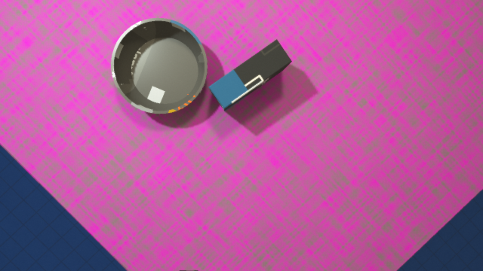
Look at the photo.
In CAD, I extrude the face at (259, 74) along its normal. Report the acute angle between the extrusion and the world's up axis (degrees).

0

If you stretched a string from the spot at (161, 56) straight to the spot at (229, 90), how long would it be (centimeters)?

8.8

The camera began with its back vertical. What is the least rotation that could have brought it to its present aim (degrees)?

87

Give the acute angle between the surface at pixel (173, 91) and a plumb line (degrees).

90

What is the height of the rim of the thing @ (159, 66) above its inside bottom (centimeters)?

2.3

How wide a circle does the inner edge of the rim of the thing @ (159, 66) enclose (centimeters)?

7.9

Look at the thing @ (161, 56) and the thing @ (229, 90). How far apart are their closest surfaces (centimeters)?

0.7

